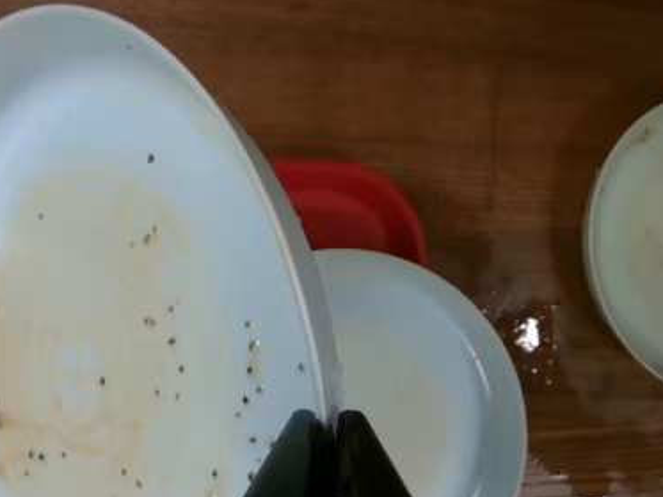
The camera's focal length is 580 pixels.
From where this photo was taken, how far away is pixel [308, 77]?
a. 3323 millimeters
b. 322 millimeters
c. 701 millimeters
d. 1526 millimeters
b. 322 millimeters
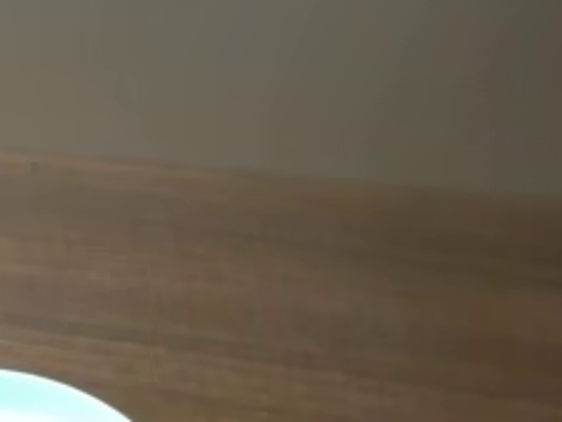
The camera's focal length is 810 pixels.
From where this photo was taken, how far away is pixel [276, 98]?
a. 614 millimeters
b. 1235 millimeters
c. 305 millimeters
a. 614 millimeters
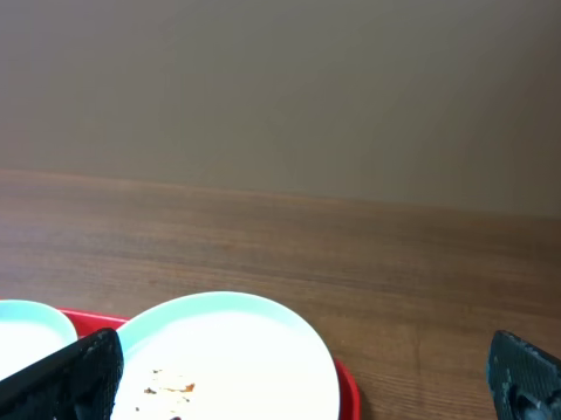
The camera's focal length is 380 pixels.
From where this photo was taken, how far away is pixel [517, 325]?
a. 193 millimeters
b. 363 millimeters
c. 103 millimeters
b. 363 millimeters
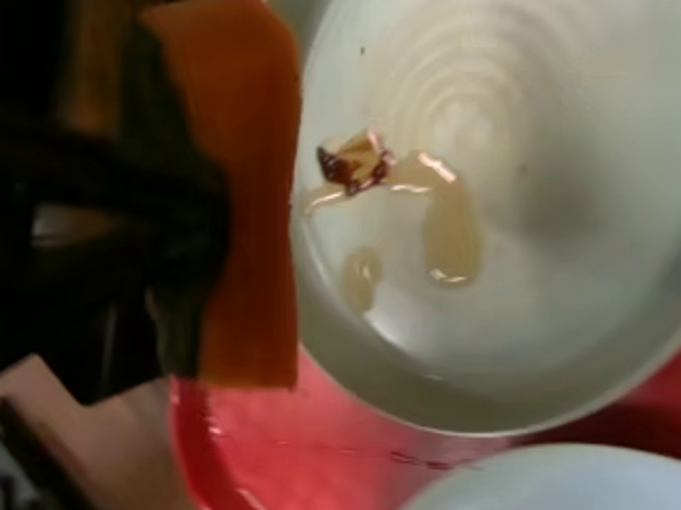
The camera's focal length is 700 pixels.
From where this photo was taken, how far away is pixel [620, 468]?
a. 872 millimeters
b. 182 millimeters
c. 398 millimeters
b. 182 millimeters
